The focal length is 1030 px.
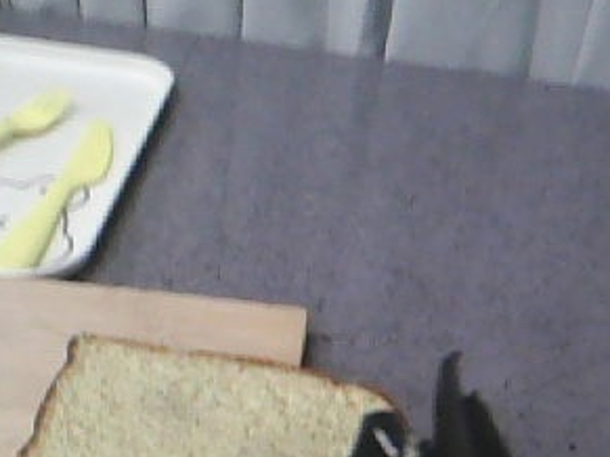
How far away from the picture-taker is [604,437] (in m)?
0.458

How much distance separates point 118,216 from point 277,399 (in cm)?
19.6

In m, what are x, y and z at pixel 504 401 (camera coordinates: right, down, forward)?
(0.092, 0.080, 0.474)

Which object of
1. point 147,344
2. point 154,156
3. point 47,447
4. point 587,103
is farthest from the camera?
point 587,103

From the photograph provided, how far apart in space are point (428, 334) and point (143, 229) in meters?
0.166

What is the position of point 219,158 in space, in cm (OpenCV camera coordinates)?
(-5.2, -4.3, 64.0)

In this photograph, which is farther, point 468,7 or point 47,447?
point 468,7

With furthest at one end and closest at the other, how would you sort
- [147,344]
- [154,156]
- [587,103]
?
1. [587,103]
2. [154,156]
3. [147,344]

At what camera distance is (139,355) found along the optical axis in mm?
430

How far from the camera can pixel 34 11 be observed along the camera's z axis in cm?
80.5

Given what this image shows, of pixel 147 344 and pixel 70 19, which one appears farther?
pixel 70 19

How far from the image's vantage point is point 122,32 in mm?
790

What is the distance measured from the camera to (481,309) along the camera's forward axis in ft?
1.749

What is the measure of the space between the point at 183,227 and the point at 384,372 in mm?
151

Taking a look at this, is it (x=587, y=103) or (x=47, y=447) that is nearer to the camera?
(x=47, y=447)

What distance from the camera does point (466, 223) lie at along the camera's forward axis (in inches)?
23.68

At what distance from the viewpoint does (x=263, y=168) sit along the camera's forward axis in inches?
24.92

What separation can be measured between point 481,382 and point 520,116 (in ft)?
0.997

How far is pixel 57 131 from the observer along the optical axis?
638 mm

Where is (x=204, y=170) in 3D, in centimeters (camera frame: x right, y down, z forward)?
(-5.9, -3.4, 62.3)

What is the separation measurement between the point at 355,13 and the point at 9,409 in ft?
1.516

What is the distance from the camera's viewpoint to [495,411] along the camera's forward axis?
46.8 cm

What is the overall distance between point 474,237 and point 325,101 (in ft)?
0.602
